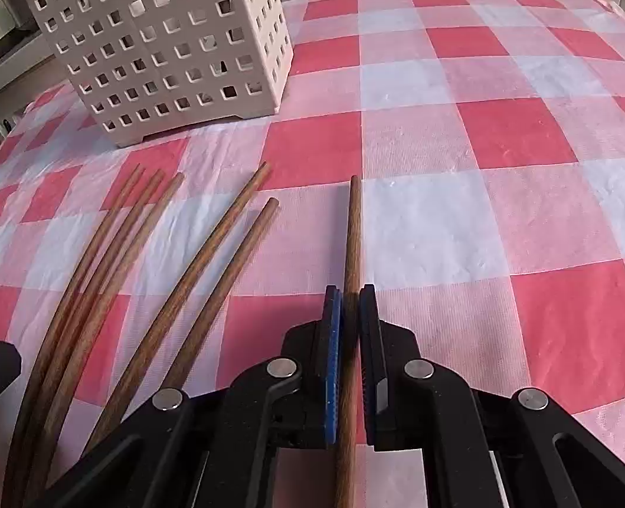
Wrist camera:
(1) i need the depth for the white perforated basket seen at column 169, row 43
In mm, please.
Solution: about 172mm
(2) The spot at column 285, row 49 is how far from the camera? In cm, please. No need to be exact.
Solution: about 23cm
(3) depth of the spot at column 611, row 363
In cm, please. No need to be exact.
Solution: about 9cm
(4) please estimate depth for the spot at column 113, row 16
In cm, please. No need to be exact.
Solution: about 15cm
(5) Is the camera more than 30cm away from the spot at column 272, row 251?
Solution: no
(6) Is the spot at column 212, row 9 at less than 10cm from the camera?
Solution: no
